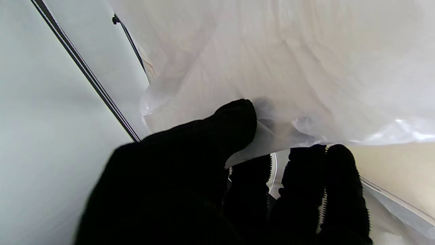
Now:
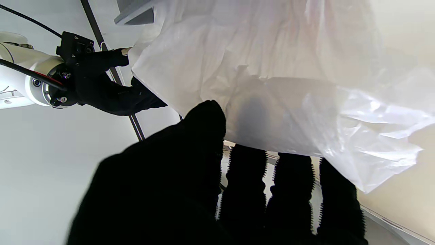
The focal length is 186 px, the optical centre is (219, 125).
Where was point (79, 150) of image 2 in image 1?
[6, 88]
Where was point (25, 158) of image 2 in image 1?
out of view
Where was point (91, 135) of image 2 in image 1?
[19, 68]
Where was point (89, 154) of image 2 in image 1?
[24, 92]
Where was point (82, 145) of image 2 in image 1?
[9, 81]
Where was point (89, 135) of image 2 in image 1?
[16, 68]
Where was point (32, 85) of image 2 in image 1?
out of view
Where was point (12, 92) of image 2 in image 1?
out of view
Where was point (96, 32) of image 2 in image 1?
out of view
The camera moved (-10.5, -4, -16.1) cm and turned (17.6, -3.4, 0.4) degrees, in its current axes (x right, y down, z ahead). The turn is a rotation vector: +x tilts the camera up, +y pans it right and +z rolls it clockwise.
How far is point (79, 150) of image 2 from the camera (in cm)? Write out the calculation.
Match in image 1: (6, 88)
Lens distortion: too large to triangulate
Depth ≈ 101.2 cm
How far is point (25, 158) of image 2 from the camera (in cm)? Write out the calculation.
Match in image 1: out of view, so can't triangulate
Depth ≈ 84.1 cm
